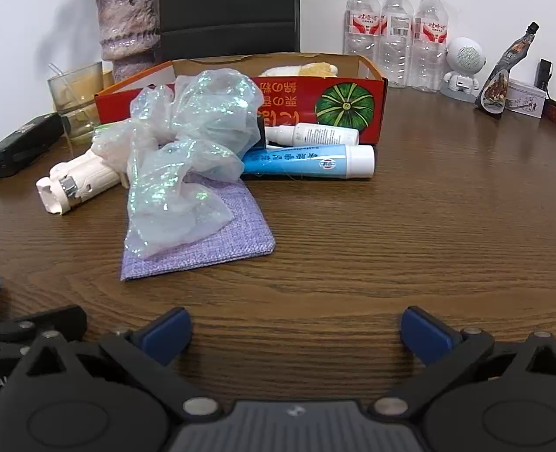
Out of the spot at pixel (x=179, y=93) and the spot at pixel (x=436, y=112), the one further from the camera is the spot at pixel (x=436, y=112).
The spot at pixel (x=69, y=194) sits 23.7 cm from the camera.
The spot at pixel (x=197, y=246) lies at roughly 19.6 cm from the camera.
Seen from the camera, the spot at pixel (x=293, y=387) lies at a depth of 12.8 cm.
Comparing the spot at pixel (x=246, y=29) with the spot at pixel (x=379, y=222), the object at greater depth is the spot at pixel (x=246, y=29).
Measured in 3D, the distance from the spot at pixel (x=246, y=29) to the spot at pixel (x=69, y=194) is 41.2 cm.
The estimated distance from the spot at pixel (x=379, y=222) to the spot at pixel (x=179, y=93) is 17.4 cm.
